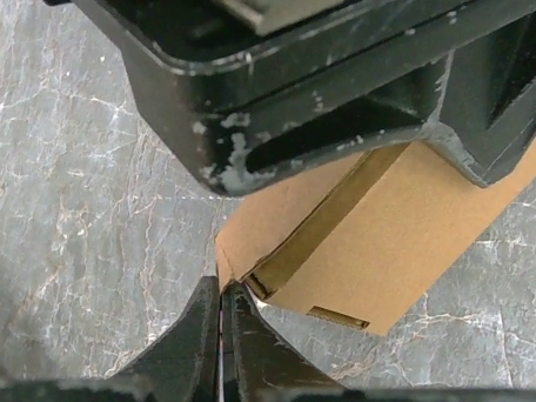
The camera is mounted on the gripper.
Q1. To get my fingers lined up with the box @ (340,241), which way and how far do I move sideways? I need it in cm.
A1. Looks like 2.9 centimeters to the right.

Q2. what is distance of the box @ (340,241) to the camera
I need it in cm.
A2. Around 12.6 centimeters.

